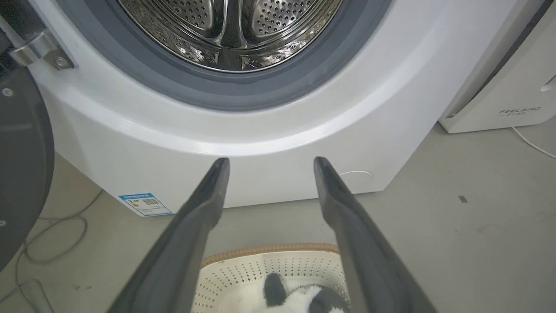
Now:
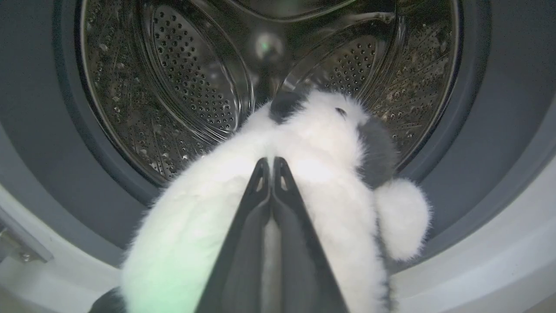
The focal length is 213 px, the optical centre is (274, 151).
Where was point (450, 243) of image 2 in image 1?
[350, 47]
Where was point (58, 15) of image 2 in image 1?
out of view
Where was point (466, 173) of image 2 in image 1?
out of view
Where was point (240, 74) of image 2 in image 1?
out of view
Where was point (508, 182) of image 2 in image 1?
out of view
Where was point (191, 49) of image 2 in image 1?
out of view
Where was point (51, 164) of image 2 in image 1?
out of view
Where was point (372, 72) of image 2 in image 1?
out of view
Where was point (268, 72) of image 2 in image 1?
out of view
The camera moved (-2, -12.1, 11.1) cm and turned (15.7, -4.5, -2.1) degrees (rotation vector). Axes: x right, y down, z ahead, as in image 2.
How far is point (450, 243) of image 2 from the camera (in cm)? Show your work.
In image 1: (350, 47)
Lens distortion: too large to triangulate
Depth by eye ≈ 15.8 cm
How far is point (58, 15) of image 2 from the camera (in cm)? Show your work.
In image 1: out of view, so can't triangulate
Depth by eye ≈ 13.0 cm
